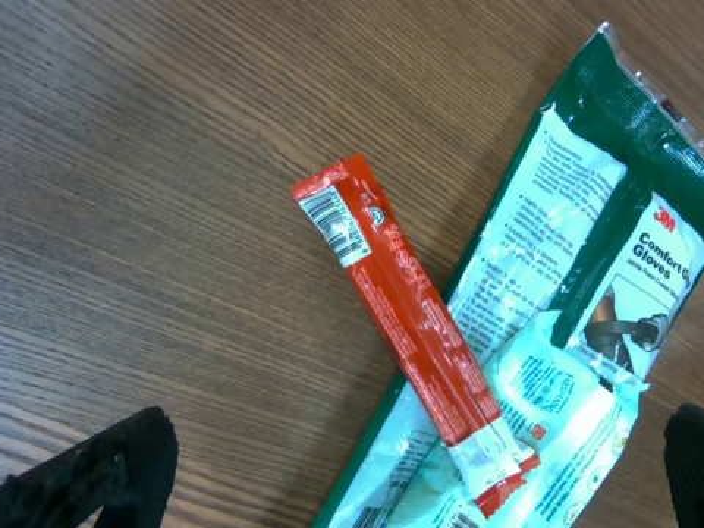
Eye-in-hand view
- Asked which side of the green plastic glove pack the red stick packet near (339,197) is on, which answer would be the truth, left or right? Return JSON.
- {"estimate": "left"}
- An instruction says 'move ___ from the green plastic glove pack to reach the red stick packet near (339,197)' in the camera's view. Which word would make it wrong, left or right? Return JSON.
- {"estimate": "right"}
